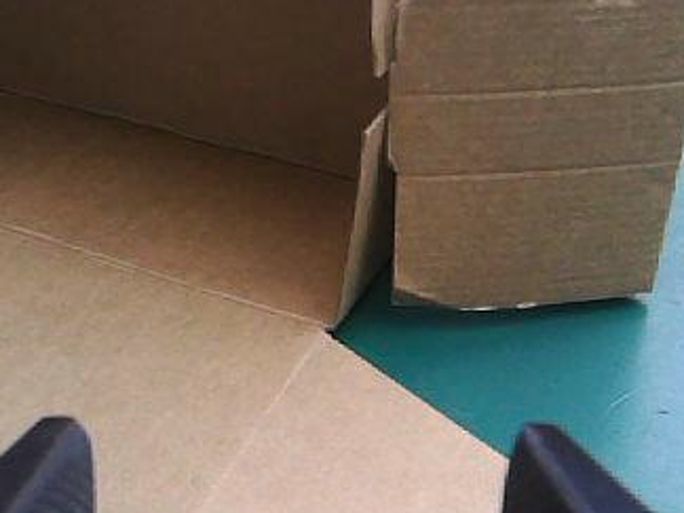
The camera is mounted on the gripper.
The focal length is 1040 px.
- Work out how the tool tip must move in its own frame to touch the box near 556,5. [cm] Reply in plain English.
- The displacement from the fingertips to the box near 556,5 in the end-effector frame is 8.4 cm to the right, 2.0 cm up and 23.1 cm forward.
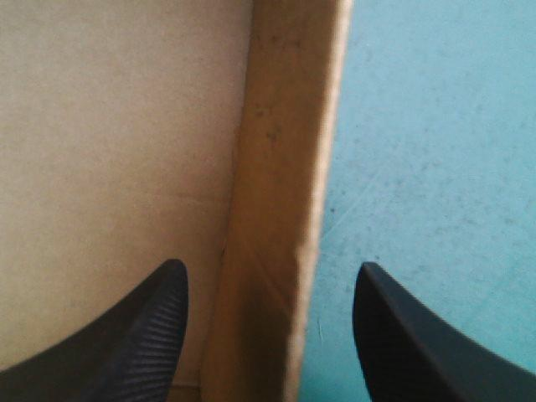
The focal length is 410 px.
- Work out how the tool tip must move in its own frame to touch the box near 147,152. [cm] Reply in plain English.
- The displacement from the fingertips to the box in the end-effector frame is 5.3 cm to the left, 2.2 cm up and 6.7 cm forward.
